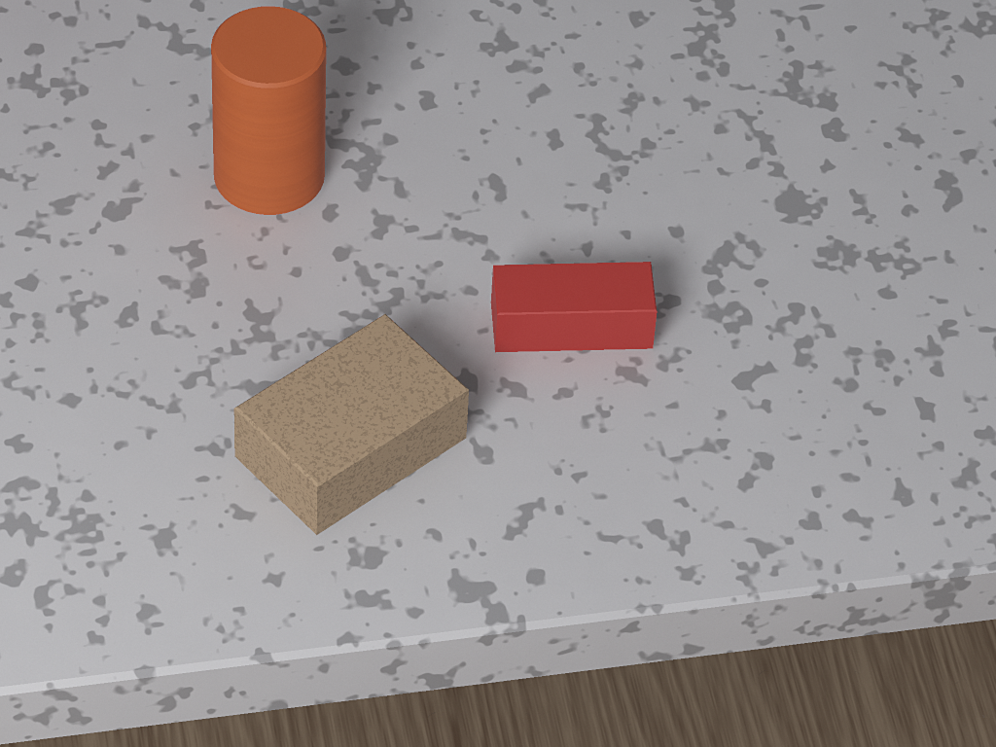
distance the block near (573, 306) and the cylinder near (268, 110)
Use meters.
0.12
In three-dimensional space, how far apart are pixel (578, 281) and the box near (350, 423)? Use meters.
0.10
Determine whether the box near (350, 423) is located at a distance greater than 0.5 meters from the camera. (Y/N)
Y
